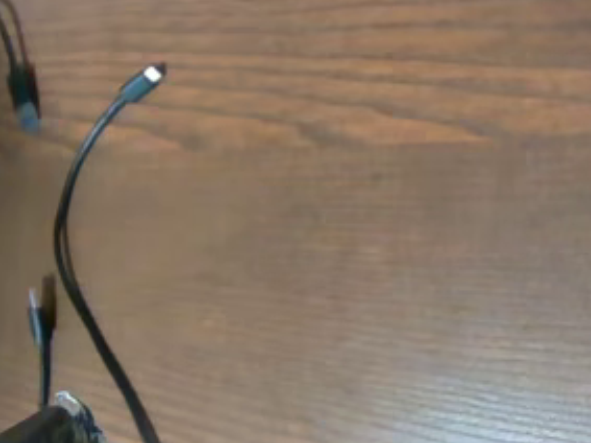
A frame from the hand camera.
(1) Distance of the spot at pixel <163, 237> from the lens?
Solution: ~403 mm
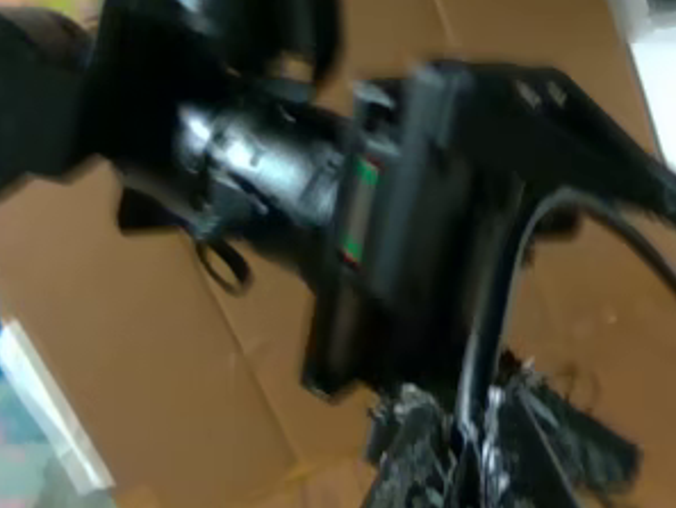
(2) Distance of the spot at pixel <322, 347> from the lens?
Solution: ~225 mm
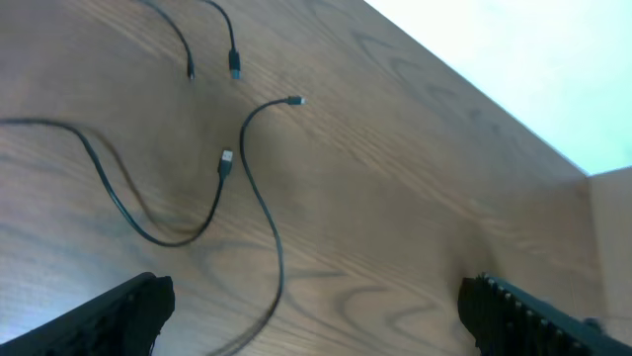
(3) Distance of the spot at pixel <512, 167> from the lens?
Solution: ~767 mm
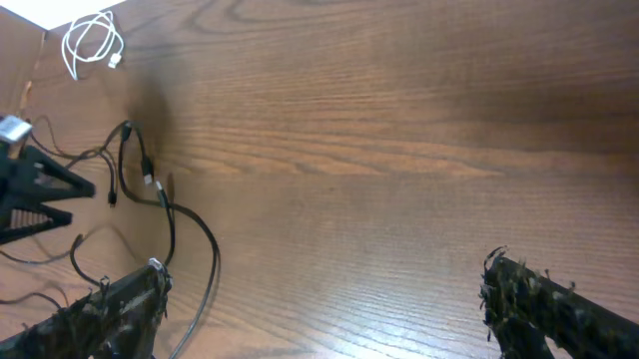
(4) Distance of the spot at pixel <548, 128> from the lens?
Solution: ~268 mm
